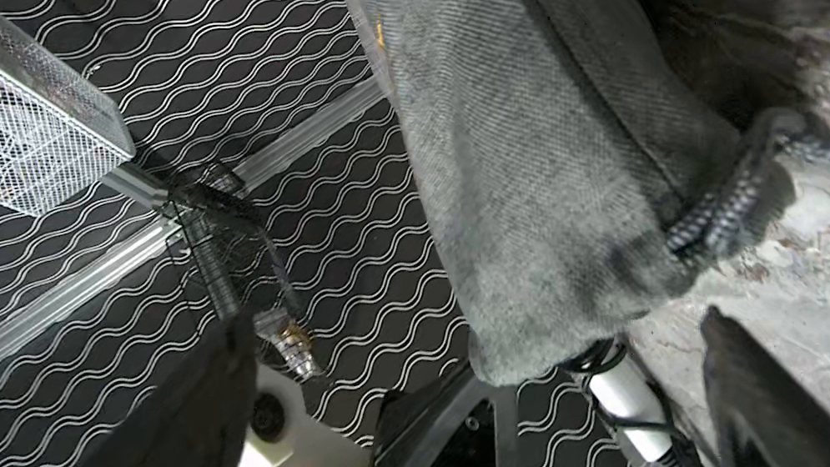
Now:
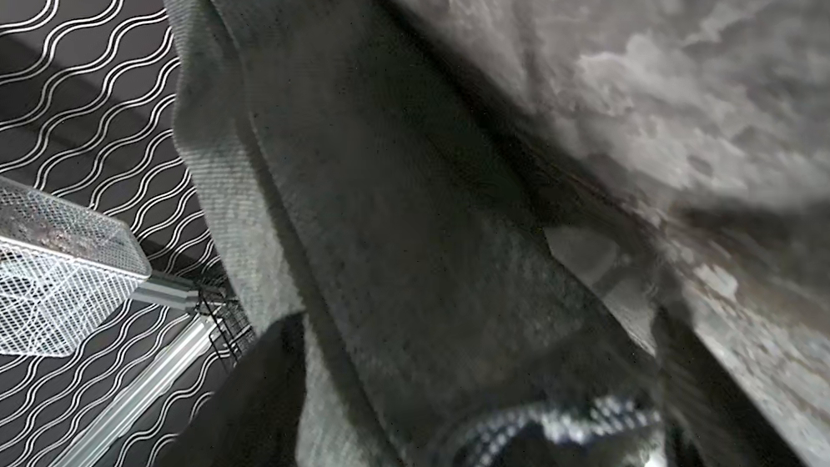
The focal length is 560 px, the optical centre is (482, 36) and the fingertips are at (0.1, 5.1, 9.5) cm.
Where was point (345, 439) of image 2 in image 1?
[605, 156]
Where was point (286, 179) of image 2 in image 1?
out of view
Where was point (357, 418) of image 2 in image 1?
[617, 139]
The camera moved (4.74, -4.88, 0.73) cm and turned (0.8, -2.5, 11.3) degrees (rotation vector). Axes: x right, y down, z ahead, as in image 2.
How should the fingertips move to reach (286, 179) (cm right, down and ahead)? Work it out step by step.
Same point in image 1: out of view, so can't triangulate
Depth by eye ≈ 11.8 cm
Right of the camera ≈ -4.1 cm
Down from the camera ≈ 2.8 cm
From the fingertips = (right, down, depth) − fingertips = (-4.1, 2.8, 11.8) − (0.1, 5.1, 9.5) = (-4.2, -2.3, 2.3) cm
Between the fingers? no
